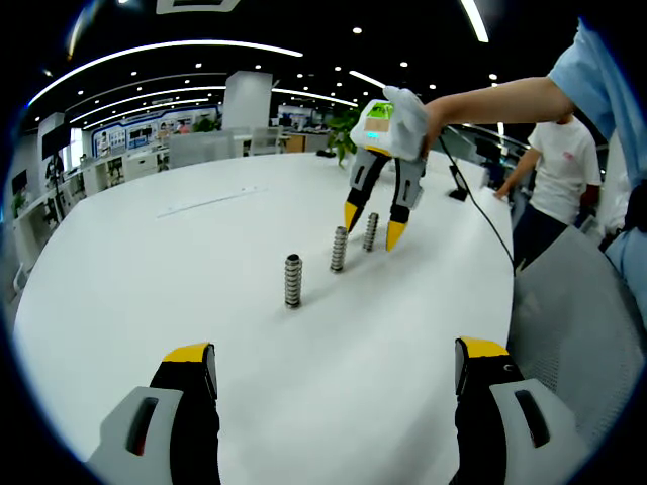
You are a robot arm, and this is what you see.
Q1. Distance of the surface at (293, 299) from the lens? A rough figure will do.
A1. 0.21 metres

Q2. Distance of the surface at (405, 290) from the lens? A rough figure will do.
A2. 0.25 metres

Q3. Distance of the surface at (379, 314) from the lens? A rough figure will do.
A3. 0.21 metres

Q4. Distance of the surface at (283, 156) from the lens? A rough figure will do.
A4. 1.06 metres

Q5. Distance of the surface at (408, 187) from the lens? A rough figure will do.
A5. 0.25 metres

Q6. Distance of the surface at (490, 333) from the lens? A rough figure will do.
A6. 0.19 metres

